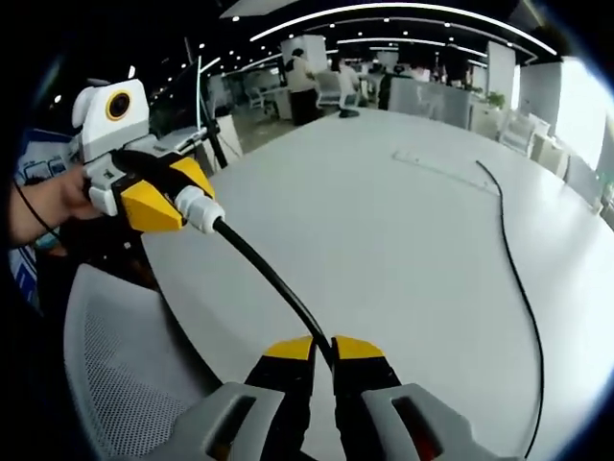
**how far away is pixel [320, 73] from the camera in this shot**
89.7 inches

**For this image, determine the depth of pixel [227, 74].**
138.5 inches

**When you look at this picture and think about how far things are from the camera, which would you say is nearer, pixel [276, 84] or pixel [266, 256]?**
pixel [266, 256]

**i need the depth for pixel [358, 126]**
27.7 inches

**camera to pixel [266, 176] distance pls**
18.8 inches

